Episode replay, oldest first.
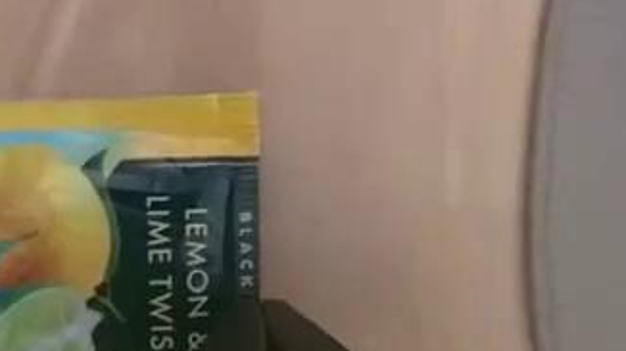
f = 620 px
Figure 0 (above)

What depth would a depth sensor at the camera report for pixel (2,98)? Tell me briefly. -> 4.2 in from the camera.
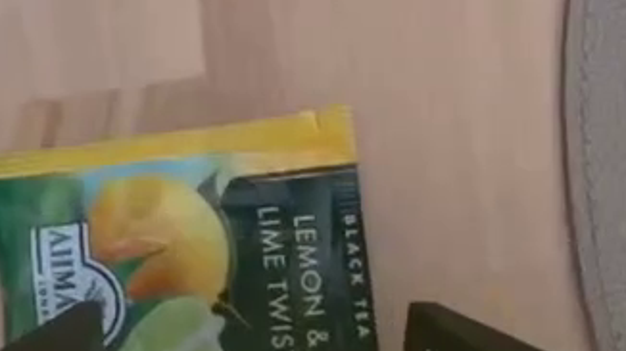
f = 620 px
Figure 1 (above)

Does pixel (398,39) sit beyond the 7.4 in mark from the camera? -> no
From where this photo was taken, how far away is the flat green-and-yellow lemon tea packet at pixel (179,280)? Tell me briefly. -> Around 4.6 in.
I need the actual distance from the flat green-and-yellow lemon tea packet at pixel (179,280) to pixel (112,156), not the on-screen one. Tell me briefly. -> I get 1.1 in.
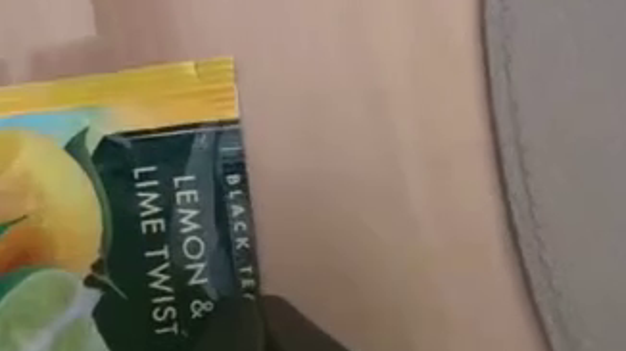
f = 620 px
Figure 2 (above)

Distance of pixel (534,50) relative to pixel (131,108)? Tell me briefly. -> I'd say 2.2 in.
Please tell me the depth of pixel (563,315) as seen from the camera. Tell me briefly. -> The camera is 3.6 in from pixel (563,315).
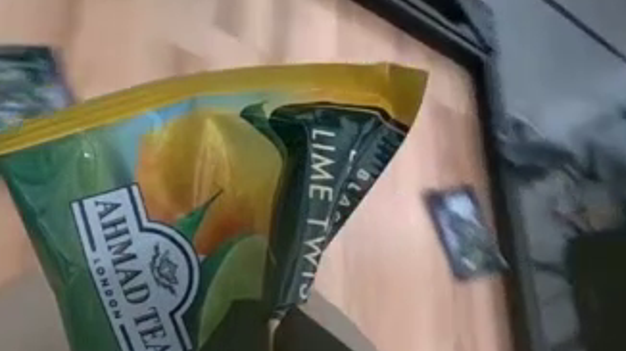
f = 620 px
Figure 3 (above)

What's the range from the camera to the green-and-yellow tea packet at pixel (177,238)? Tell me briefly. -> Estimated at 4.3 in.
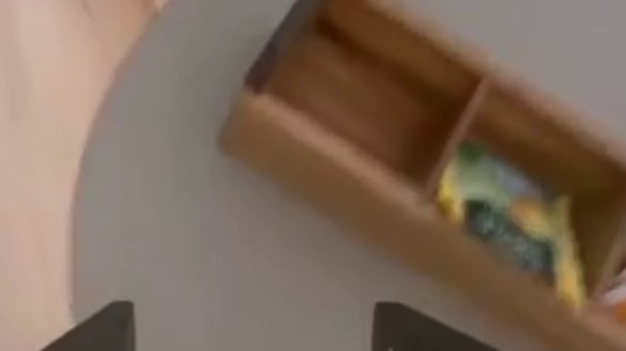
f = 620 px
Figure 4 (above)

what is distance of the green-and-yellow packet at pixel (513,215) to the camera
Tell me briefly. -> I'd estimate 10.4 in.
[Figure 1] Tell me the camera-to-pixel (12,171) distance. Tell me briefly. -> 4.7 in.
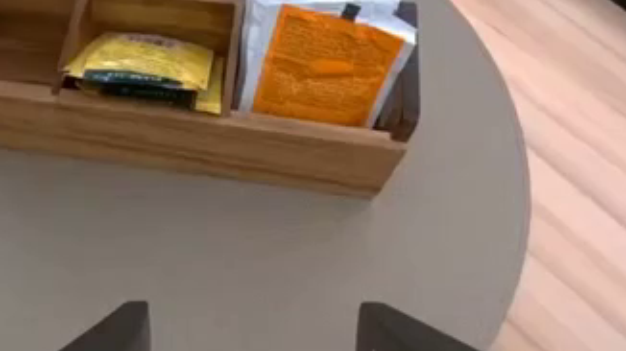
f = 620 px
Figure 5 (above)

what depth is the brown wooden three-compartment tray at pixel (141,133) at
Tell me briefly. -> Roughly 11.1 in.
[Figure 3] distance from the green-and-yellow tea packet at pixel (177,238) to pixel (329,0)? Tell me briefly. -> Estimated: 17.8 in.
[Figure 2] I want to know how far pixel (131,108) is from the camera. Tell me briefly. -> I'd say 3.4 in.
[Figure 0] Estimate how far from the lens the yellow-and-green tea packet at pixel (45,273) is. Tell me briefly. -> It's roughly 3.7 in from the lens.
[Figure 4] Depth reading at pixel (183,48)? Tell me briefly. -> Close to 11.5 in.
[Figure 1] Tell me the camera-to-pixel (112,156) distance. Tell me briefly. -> Pixel (112,156) sits about 4.7 in away.
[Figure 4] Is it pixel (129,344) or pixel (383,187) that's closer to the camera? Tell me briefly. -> That would be pixel (129,344).
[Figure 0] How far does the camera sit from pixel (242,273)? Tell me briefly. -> It's 4.0 in away.
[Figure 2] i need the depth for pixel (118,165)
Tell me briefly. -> The depth is 3.3 in.
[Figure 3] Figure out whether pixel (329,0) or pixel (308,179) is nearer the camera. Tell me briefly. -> Pixel (308,179), by the look of it.
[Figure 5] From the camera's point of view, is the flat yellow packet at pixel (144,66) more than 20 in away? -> no
